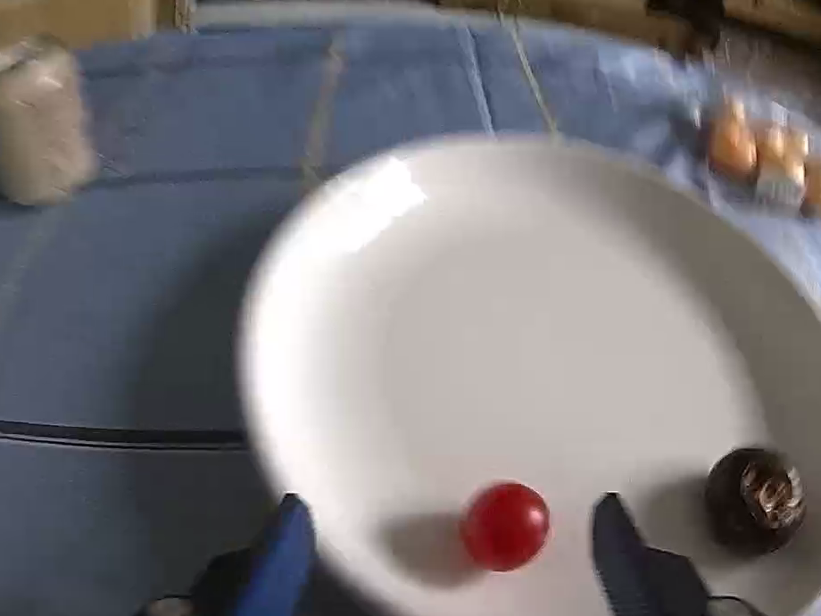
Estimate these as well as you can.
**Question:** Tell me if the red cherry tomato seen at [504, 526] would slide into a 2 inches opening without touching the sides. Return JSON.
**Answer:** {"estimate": true}

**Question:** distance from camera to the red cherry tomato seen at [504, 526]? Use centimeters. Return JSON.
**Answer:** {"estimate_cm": 15}

